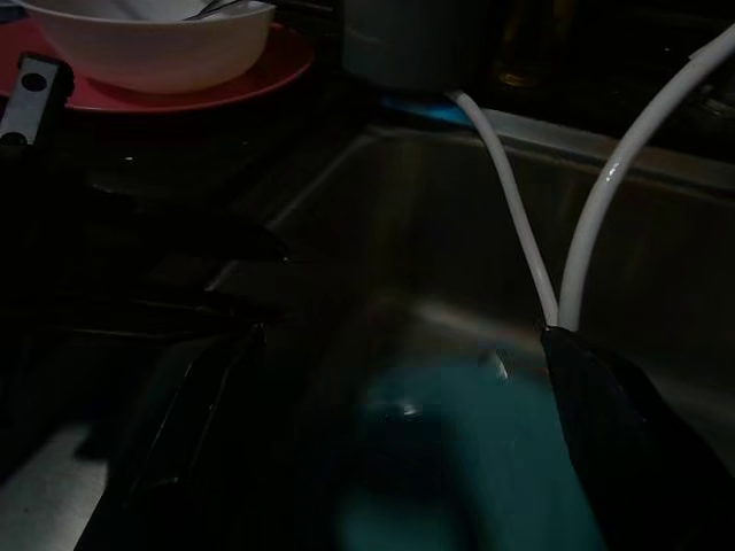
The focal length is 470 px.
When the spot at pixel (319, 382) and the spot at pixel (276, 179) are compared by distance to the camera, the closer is the spot at pixel (276, 179).
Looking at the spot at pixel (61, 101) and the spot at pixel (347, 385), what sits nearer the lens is the spot at pixel (61, 101).
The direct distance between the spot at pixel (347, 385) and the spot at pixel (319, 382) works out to 0.026 metres.
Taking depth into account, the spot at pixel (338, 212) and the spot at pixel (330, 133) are 0.054 metres apart.
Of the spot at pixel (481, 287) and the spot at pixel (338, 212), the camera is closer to the spot at pixel (338, 212).
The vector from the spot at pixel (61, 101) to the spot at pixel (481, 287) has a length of 0.343 metres.
